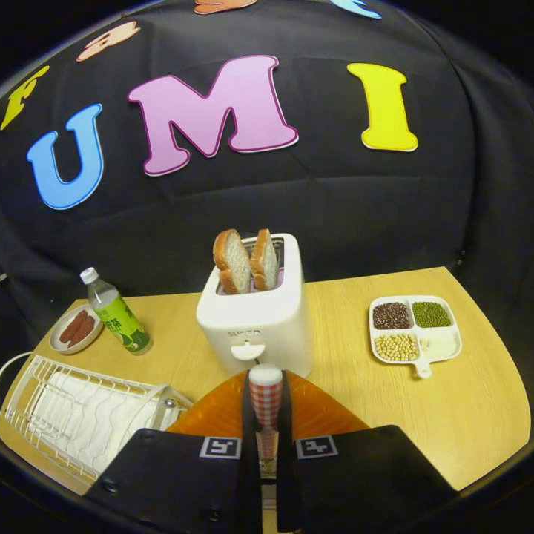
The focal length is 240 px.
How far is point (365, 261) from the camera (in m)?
0.624
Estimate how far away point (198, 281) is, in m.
0.635
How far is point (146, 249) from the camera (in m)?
0.574
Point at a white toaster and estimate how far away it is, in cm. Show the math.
Position in the image: (254, 323)
Edge pixels: (196, 319), (304, 302)
Size in the image = √((304 - 196)² + (319 - 302)²) = 109 px
Actual size ≈ 11.7 cm
Distance = focal length × actual size / size in the image = 240 × 11.7 / 109 = 25.8 cm
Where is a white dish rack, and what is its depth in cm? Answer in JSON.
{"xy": [93, 416], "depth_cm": 26.3}
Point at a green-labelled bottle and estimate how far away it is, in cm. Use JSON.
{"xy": [110, 306], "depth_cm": 33.8}
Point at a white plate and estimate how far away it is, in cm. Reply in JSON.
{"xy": [443, 336], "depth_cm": 30.5}
